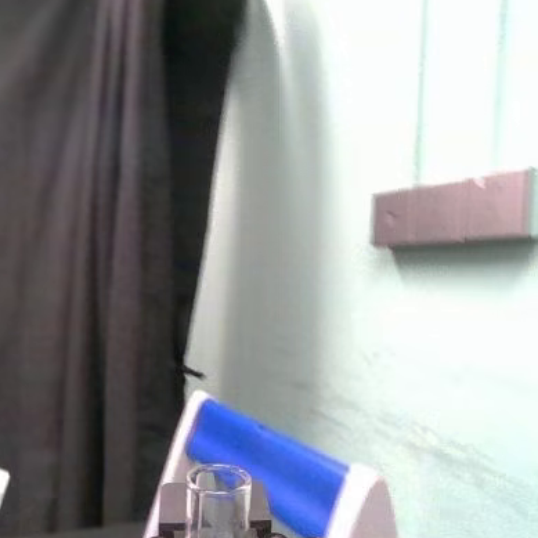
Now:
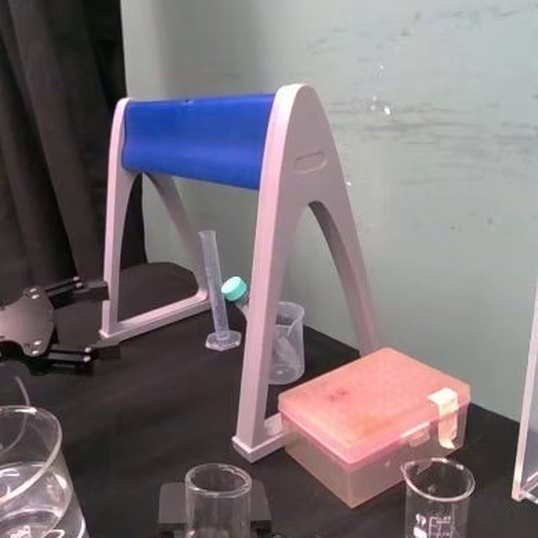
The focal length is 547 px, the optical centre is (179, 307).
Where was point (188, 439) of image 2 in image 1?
out of view
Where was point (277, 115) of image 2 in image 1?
[349, 496]
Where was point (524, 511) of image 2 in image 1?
out of view
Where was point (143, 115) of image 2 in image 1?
[216, 419]
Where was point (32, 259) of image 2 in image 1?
[63, 476]
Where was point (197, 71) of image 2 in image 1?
[257, 338]
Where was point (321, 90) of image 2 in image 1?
[371, 397]
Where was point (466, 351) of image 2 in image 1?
out of view
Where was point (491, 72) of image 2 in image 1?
[535, 441]
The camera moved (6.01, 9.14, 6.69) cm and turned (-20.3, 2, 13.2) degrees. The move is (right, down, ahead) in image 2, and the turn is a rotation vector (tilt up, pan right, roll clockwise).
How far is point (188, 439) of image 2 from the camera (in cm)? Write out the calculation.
In image 1: out of view, so can't triangulate
Estimated depth ≈ 47.9 cm
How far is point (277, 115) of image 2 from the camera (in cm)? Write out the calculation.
In image 1: (349, 496)
Lens distortion: small
Without the rotation = (349, 496) rotated by (20.3, -2, -13.2) degrees = (336, 257)
Disparity in y = 257 - 115 = 142 px
Pixels from centre = 257 - 307 = -50 px
Depth = (focal length · move down - pixels from centre · move ahead) / disparity = (547 · 9.14 - (-50) · 6.69) / 142 = (4999.58 - (-334.5)) / 142 = 5334.08 / 142 = 37.6 cm
